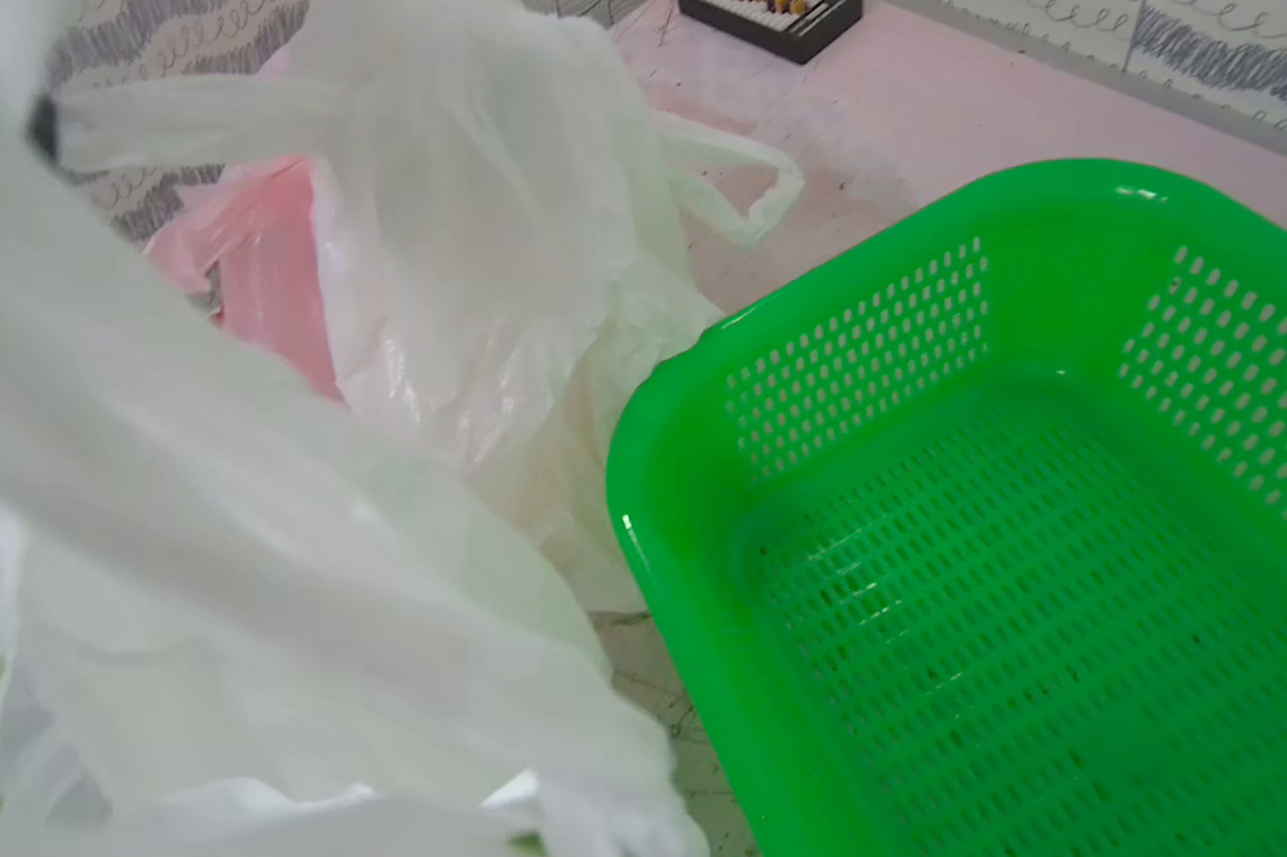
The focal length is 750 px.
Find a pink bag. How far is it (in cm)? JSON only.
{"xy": [244, 226], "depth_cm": 36.5}
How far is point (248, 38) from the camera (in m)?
0.562
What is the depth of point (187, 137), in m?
0.219
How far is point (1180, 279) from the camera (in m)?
0.305
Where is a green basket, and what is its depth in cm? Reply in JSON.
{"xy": [1162, 596], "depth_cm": 30.4}
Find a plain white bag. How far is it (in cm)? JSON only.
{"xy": [503, 179], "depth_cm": 25.2}
